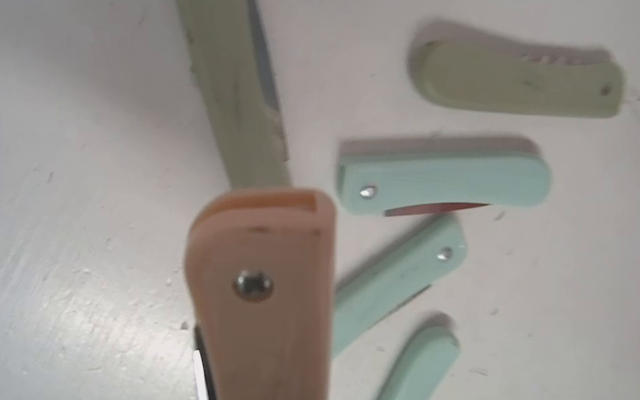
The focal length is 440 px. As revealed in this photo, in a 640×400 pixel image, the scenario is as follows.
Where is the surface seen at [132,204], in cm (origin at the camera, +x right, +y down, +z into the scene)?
(-6.8, 0.2, 15.0)

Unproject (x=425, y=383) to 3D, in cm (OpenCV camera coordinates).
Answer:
(4.7, 8.1, 22.5)

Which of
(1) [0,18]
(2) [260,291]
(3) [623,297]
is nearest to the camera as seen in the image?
(2) [260,291]

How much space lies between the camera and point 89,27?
128 millimetres

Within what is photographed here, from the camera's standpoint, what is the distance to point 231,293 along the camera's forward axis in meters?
0.07

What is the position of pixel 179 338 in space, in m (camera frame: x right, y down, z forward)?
(-0.057, 0.052, 0.172)

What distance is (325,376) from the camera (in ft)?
0.25

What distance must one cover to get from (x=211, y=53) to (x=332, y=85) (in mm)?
50

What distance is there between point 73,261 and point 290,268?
117mm

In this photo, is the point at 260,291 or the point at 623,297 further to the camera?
the point at 623,297

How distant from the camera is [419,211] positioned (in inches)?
7.79

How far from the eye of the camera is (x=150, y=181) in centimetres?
15.0

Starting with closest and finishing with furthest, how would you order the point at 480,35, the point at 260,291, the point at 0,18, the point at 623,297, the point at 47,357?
the point at 260,291
the point at 0,18
the point at 47,357
the point at 480,35
the point at 623,297

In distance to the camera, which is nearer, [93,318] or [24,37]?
[24,37]

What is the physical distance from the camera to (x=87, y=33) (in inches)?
5.07

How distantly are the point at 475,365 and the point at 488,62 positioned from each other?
14.0 centimetres

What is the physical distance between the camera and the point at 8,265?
0.449ft

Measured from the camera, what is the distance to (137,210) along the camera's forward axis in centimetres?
15.1

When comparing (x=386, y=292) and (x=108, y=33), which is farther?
(x=386, y=292)

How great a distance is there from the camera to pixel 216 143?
15.4cm

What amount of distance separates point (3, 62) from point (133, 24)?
4.2 cm

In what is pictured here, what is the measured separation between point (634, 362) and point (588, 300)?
0.06m

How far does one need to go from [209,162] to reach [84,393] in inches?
3.88
